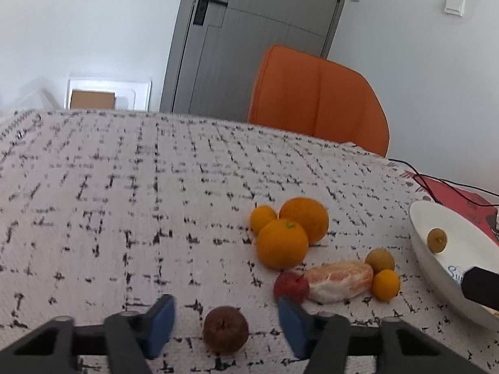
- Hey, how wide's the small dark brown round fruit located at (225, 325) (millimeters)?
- 23 millimeters
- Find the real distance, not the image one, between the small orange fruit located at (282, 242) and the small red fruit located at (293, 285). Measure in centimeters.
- 3.3 centimeters
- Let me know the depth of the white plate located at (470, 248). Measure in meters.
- 0.306 meters
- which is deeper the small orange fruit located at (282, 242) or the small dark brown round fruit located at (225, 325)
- the small orange fruit
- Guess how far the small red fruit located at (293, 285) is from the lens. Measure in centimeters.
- 18.7 centimeters
